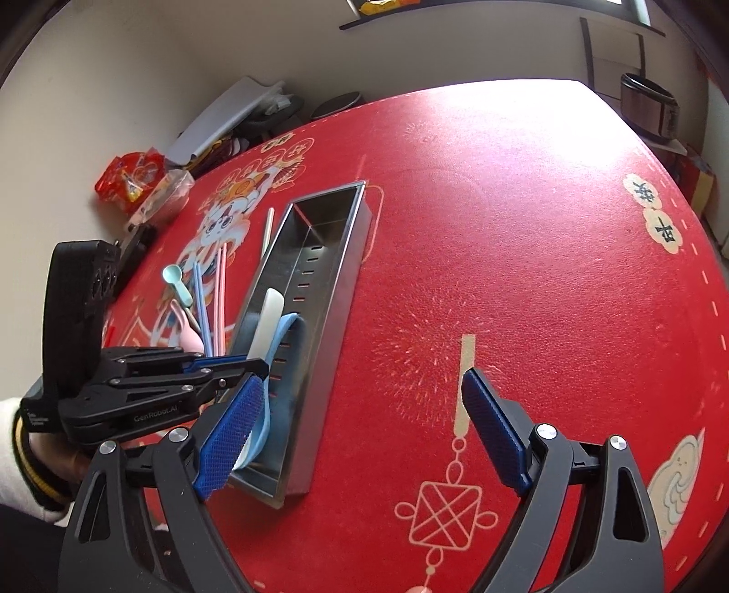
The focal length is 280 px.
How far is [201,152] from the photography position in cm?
79.5

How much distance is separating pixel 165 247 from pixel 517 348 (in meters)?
0.723

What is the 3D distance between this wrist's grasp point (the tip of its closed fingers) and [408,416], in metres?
0.069

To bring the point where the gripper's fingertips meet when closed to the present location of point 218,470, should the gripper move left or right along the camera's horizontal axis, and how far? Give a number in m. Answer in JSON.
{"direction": "left", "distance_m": 0.044}

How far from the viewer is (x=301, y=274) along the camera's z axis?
0.941 feet

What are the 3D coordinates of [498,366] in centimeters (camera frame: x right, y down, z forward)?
(9.2, 4.2, 16.7)

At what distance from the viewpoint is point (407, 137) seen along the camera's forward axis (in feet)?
1.158

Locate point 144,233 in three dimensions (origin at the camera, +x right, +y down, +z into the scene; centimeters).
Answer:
(-63.2, -20.5, 63.2)

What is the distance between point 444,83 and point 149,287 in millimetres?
1295

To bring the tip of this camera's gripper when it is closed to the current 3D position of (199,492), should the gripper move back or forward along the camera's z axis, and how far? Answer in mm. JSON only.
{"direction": "back", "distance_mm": 77}

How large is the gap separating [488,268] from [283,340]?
0.616ft

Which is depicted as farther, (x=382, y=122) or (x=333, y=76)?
(x=333, y=76)

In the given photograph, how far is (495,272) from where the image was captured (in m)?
0.200

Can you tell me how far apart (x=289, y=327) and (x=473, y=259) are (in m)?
0.171

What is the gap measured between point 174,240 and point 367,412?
2.017 ft

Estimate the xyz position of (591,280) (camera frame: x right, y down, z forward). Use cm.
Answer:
(17.7, -1.7, 16.0)

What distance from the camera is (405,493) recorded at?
14.8 centimetres

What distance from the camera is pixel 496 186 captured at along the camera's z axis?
0.242 metres

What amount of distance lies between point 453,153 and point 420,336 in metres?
0.238

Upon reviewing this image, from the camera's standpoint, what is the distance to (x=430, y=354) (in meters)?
0.192

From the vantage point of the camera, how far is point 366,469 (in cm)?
16.7

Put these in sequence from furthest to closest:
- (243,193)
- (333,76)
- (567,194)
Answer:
1. (333,76)
2. (243,193)
3. (567,194)

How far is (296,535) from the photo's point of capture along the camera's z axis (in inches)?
6.07

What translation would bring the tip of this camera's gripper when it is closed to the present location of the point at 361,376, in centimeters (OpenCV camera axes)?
(0.0, 1.8, 7.6)

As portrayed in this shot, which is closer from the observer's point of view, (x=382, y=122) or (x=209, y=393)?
(x=209, y=393)

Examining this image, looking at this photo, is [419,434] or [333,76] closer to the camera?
[419,434]

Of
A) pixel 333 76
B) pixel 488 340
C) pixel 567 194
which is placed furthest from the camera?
pixel 333 76
